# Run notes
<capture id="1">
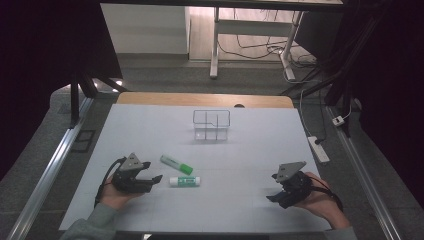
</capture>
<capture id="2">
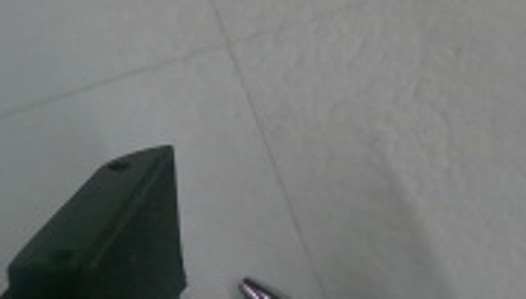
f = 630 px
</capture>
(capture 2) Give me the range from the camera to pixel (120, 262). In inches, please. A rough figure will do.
Approximately 3 in.

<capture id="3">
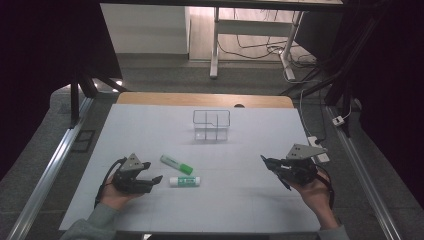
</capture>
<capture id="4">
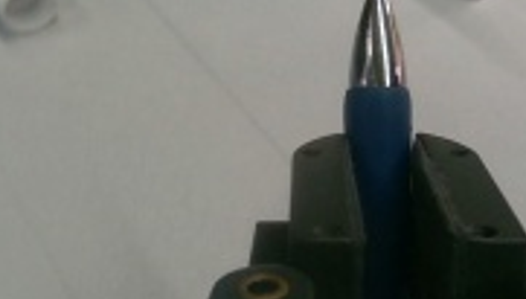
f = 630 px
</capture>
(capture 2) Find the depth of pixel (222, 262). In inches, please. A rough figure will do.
Approximately 6 in.

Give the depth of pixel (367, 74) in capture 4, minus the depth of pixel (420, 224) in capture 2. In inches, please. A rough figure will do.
-2 in.

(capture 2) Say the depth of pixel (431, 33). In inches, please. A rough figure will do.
Approximately 6 in.

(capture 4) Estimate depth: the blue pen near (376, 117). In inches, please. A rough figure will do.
Approximately 4 in.

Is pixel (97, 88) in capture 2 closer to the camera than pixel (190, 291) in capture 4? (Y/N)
Y.

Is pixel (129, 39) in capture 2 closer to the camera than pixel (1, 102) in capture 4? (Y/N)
Y.

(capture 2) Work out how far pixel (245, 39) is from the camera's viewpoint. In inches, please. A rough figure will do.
Approximately 6 in.

